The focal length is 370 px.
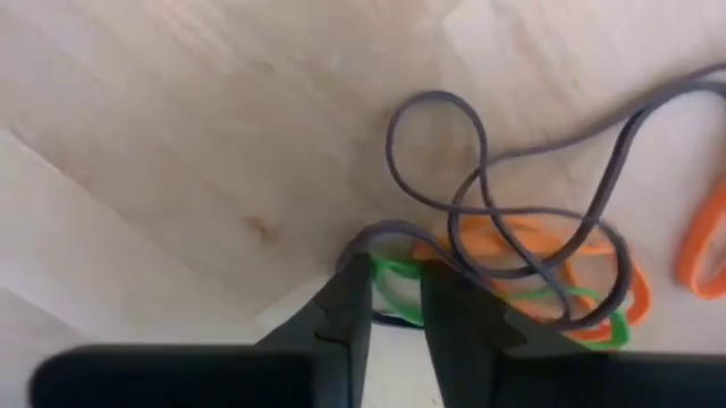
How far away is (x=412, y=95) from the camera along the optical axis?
3.43 inches

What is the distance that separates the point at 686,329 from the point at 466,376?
103 millimetres

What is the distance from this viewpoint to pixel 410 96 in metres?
0.09

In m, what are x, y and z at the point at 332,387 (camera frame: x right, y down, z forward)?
(-0.004, 0.020, 0.041)

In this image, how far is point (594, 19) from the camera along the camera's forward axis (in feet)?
0.27

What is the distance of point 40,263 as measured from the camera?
0.344 feet

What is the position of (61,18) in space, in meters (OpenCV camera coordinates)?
(-0.065, -0.040, 0.077)

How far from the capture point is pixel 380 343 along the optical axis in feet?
0.41

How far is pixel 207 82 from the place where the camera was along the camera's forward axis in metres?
0.08

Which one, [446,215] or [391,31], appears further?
[446,215]

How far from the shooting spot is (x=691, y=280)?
112 millimetres

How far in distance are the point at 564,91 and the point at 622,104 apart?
0.02m

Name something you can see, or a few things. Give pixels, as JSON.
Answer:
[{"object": "green band", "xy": [396, 275]}]

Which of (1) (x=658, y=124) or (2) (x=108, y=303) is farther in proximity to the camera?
(2) (x=108, y=303)

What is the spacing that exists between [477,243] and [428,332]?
0.03 metres

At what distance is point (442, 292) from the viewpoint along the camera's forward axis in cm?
8.5

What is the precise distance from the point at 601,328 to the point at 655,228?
3.3 cm

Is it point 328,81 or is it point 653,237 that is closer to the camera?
point 328,81
